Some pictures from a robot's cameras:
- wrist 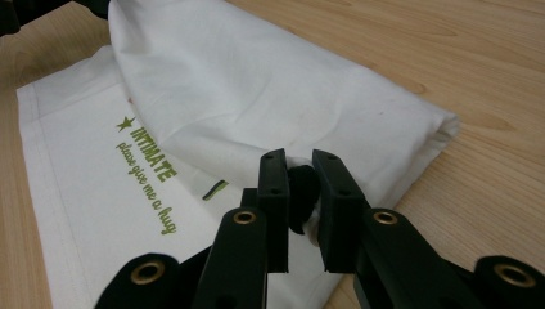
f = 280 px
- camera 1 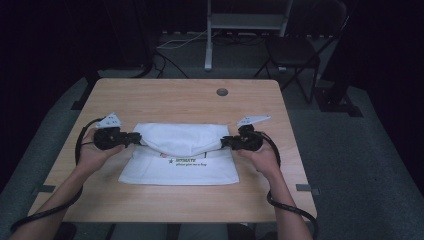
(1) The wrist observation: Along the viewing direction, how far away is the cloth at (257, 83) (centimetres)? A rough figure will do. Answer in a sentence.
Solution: The z-distance from the camera to the cloth at (257, 83) is 19 cm.
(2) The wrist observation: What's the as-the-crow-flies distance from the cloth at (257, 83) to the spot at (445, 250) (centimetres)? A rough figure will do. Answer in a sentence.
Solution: The straight-line distance between the cloth at (257, 83) and the spot at (445, 250) is 14 cm.
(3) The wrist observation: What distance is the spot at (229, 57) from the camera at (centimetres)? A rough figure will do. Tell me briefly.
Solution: The camera depth at the spot at (229, 57) is 21 cm.
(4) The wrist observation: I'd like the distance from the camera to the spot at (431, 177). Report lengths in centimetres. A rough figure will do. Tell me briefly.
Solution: The spot at (431, 177) sits 15 cm from the camera.
